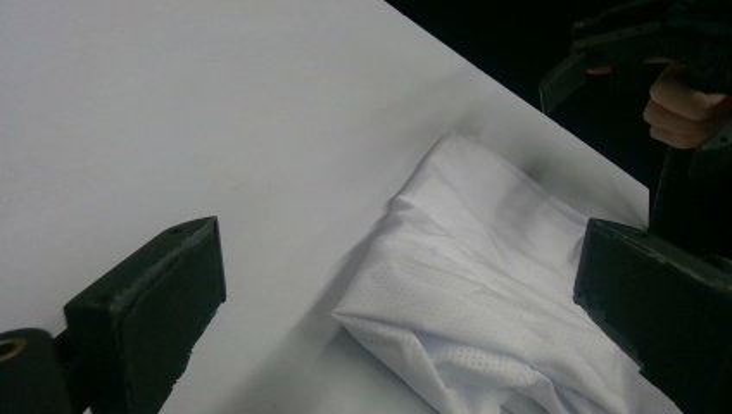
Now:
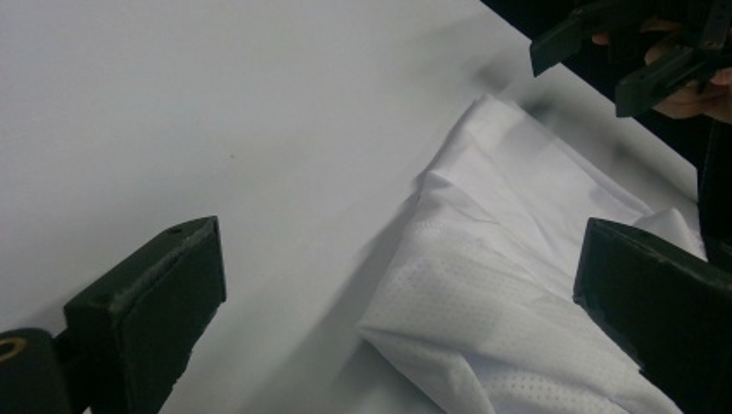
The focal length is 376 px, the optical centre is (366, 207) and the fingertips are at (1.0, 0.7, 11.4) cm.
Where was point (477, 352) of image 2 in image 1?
[424, 330]
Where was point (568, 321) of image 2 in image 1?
[498, 308]
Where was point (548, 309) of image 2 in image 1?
[482, 299]
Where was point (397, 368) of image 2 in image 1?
[365, 346]
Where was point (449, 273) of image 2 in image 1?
[404, 272]
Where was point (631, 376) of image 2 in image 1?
[545, 347]
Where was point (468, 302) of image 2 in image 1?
[418, 293]
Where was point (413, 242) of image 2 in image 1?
[377, 250]
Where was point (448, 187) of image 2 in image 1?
[411, 208]
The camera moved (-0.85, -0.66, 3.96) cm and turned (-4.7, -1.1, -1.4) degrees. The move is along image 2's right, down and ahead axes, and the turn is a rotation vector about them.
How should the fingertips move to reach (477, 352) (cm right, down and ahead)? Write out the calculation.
Match in image 1: (424, 330)
Lens distortion: small
With the camera's turn undone = (424, 330) rotated by (4.7, 1.1, 1.4) degrees = (427, 298)
Shift in y = 298 - 352 = -54 px
Pixels from centre = 298 - 207 = 91 px
Depth = (focal length * move down - pixels from centre * move ahead) / shift = (376 * (-0.66) - 91 * 3.96) / (-54) = (-248.16 - 360.36) / (-54) = -608.52 / (-54) = 11.3 cm
Right of the camera = (x - centre x) * depth / focal length = (477 - 366) * 11.3 / 376 = 3.3 cm
Down from the camera = (y - centre y) * depth / focal length = (352 - 207) * 11.3 / 376 = 4.4 cm
From the fingertips = (right, down, depth) - fingertips = (3.3, 4.4, 11.3) - (1.0, 0.7, 11.4) = (2.3, 3.7, -0.1) cm
Between the fingers? no
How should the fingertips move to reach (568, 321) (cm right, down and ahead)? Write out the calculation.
Match in image 1: (498, 308)
Lens distortion: small
With the camera's turn undone = (498, 308) rotated by (4.7, 1.1, 1.4) degrees = (501, 279)
Shift in x = 501 - 568 = -67 px
Pixels from centre = 501 - 366 = 135 px
Depth = (focal length * move right - pixels from centre * move ahead) / shift = (376 * (-0.85) - 135 * 3.96) / (-67) = (-319.6 - 534.6) / (-67) = -854.2 / (-67) = 12.7 cm
Right of the camera = (x - centre x) * depth / focal length = (568 - 366) * 12.7 / 376 = 6.8 cm
Down from the camera = (y - centre y) * depth / focal length = (321 - 207) * 12.7 / 376 = 3.9 cm
From the fingertips = (right, down, depth) - fingertips = (6.8, 3.9, 12.7) - (1.0, 0.7, 11.4) = (5.8, 3.2, 1.3) cm
Between the fingers? no
